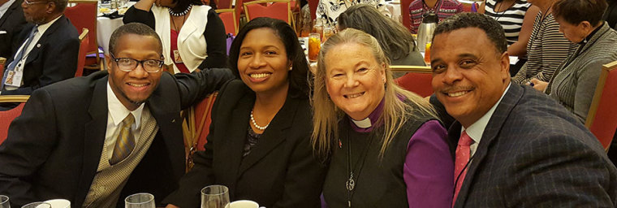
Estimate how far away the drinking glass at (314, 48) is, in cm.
413.3
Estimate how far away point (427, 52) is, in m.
3.955
